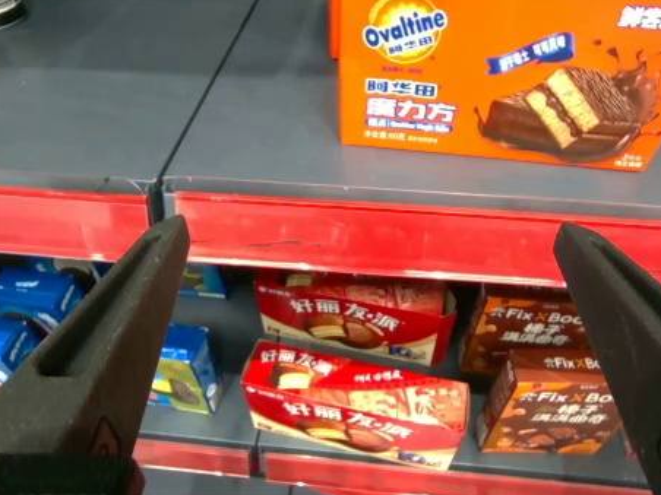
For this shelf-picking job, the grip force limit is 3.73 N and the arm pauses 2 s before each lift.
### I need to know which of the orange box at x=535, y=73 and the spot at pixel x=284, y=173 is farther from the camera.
The spot at pixel x=284, y=173

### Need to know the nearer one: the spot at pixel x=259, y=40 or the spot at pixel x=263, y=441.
The spot at pixel x=259, y=40

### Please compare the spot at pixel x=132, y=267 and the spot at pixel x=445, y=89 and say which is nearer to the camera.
The spot at pixel x=132, y=267

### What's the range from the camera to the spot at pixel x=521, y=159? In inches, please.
10.4 inches

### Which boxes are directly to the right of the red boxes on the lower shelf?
The brown Fix X Body boxes.

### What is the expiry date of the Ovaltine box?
I can't tell the expiry date from this photo.

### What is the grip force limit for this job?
3.73 N.

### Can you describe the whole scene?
Boxes of packaged snacks sit on dark grey store shelves with red strips along their front edges. An Ovaltine box is on the upper shelf, while blue, red and brown boxes are on the lower one. Two dark gripper fingers reach in from the left and right sides.

